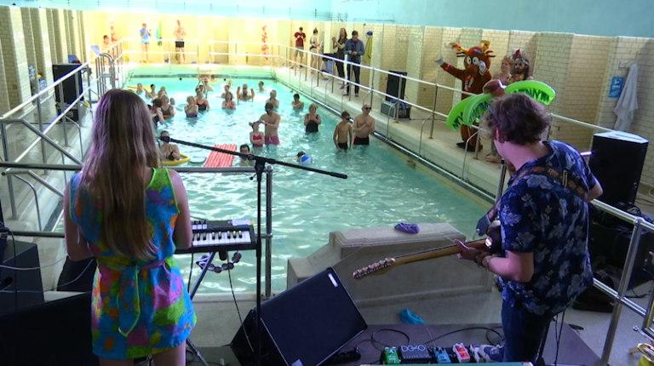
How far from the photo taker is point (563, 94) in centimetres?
807

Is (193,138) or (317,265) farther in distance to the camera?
(193,138)

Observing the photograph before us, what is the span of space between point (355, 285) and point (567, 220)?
1868mm

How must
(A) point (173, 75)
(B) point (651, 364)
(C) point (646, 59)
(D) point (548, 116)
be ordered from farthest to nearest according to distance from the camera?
(A) point (173, 75)
(C) point (646, 59)
(B) point (651, 364)
(D) point (548, 116)

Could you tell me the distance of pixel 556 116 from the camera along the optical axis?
17.5 ft

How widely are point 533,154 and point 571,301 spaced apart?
2.26 ft

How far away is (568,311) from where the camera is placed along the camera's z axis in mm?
3738

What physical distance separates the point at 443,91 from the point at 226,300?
9092 millimetres

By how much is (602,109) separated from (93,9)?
22.0 metres

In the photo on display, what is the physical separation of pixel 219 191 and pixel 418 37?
6784 mm

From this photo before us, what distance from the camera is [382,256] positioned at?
11.8 feet

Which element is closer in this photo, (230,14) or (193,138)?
(193,138)

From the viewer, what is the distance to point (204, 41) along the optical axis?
899 inches

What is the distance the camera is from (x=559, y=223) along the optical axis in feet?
6.48

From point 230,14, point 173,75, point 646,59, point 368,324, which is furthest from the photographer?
point 230,14

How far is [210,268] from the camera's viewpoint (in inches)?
112

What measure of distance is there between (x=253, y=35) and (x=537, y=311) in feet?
74.1

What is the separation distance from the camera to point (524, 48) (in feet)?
30.9

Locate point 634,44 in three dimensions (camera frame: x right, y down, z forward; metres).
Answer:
(4.56, -2.05, 7.47)

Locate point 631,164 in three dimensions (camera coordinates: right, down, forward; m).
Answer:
(2.55, -0.15, 4.23)

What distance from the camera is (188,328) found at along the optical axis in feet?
6.36

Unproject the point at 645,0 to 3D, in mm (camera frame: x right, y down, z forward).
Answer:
(5552, -3188, 8805)

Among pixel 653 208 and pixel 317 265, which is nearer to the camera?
pixel 317 265
